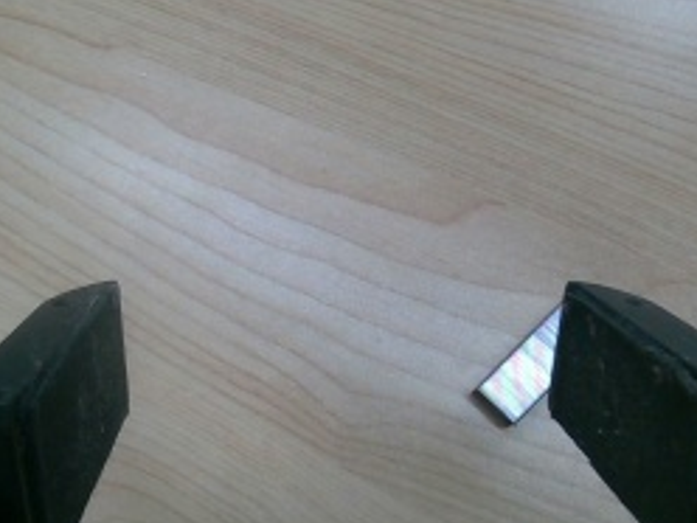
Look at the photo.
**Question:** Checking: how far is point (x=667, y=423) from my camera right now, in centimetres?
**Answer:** 7.8

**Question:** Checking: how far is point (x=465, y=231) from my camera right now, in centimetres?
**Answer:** 17.6

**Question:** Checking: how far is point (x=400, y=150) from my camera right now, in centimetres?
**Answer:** 18.5

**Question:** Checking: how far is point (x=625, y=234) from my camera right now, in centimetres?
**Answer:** 17.4

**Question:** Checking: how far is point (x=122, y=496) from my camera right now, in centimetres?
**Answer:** 15.5

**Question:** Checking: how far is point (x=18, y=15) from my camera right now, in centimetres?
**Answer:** 20.9

